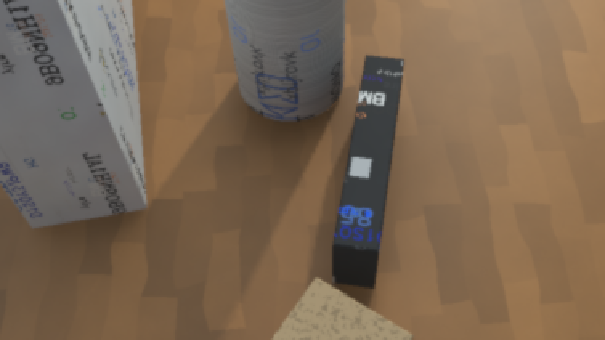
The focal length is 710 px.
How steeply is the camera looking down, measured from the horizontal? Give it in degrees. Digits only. 56
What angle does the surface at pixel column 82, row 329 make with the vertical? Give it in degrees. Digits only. 90
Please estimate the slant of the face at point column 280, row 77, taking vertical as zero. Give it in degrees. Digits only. 0
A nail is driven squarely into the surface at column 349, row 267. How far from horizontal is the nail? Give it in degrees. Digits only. 0
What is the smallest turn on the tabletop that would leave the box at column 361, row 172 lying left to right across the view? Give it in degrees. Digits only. 80
